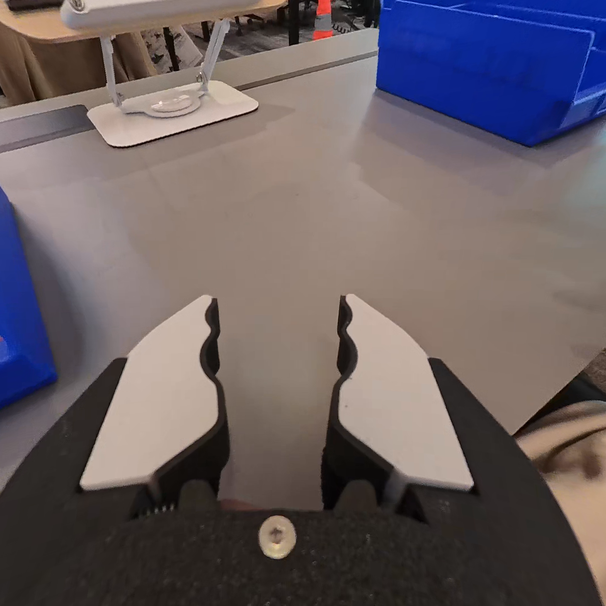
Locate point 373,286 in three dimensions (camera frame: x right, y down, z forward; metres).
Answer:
(0.053, -0.011, 0.245)

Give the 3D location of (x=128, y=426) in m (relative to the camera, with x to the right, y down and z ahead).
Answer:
(-0.040, 0.028, 0.066)

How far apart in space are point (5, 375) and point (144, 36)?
8.360ft

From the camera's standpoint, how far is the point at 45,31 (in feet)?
0.952

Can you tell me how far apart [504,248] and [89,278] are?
34.6 cm

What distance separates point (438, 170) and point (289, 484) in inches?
13.78

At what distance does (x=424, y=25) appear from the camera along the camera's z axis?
1.384ft

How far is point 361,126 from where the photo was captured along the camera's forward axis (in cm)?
43.9

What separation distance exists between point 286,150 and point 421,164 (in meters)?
0.158

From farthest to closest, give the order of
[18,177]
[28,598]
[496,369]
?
1. [18,177]
2. [496,369]
3. [28,598]

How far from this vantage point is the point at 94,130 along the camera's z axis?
0.436 metres

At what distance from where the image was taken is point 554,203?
1.051 feet

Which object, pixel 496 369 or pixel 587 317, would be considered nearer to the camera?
pixel 496 369

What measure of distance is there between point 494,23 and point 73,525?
20.18 inches

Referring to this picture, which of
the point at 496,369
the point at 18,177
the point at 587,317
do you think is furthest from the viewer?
the point at 18,177

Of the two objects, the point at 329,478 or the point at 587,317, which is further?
the point at 587,317

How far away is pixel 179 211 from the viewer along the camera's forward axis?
1.009 ft

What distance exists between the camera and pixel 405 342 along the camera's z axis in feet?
0.326

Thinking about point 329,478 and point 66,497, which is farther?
point 329,478

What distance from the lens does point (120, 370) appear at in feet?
0.268

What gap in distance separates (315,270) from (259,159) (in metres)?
0.200

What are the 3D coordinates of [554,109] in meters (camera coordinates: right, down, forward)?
(0.257, -0.198, 0.356)

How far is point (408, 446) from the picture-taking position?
0.219 feet
